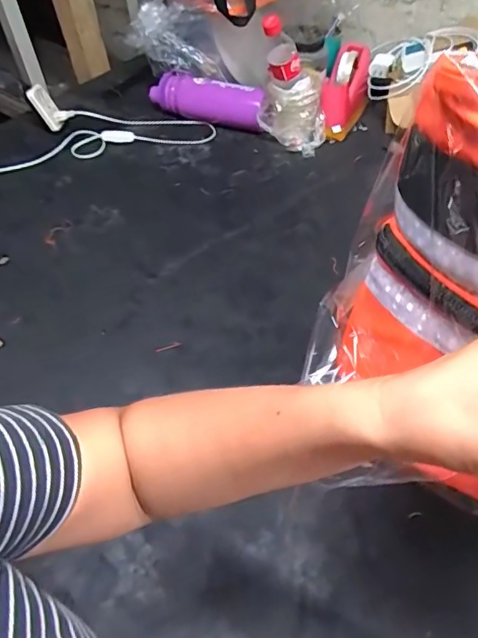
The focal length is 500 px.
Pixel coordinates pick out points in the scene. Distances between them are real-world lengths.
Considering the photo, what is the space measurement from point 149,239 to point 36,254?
163 millimetres

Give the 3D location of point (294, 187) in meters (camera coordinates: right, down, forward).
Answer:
(0.106, -0.242, 0.894)

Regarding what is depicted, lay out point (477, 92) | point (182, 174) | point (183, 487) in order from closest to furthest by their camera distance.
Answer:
point (477, 92) < point (183, 487) < point (182, 174)

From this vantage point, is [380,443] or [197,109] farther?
[197,109]

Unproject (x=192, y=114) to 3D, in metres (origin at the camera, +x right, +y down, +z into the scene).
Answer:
(-0.086, -0.412, 1.004)

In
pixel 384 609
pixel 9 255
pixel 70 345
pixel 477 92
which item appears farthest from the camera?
pixel 9 255

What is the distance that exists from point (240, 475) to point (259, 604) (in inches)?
10.60

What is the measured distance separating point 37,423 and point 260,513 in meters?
0.309

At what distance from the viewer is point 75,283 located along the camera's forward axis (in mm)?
750

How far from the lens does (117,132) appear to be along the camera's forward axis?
97.4 centimetres

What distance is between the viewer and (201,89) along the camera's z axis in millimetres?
964

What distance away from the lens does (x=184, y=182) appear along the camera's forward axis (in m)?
0.889

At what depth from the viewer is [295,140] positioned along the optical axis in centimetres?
92.6

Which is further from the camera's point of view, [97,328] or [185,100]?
[185,100]

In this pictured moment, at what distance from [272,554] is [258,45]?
879mm

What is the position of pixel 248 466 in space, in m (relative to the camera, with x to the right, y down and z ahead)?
(0.007, 0.078, 0.267)

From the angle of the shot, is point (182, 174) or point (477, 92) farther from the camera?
point (182, 174)

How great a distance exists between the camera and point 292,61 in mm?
850

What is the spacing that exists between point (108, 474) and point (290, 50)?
804 millimetres

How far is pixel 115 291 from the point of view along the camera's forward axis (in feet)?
2.357

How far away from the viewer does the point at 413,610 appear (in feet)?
1.511

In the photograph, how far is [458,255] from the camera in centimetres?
23.6

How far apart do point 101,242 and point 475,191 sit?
675 mm
